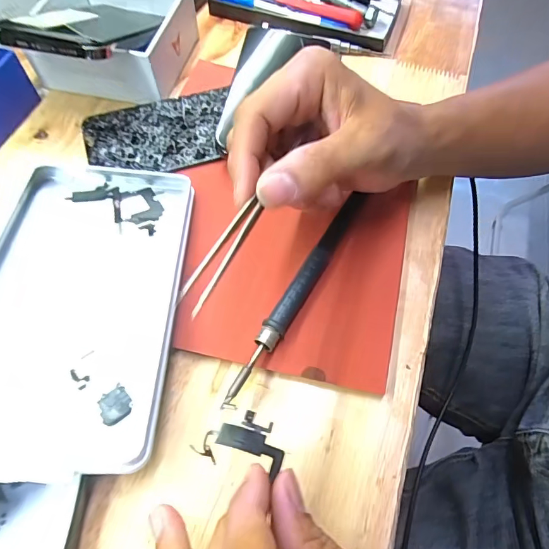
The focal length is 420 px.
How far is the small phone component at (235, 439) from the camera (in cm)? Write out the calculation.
Opposite edges: (205, 434), (283, 463)
Actual size ≈ 3.6 cm
Size in the image = √((283 - 205)² + (463 - 434)²) = 83 px
Distance = focal length × actual size / size in the image = 420 × 3.6 / 83 = 18.2 cm
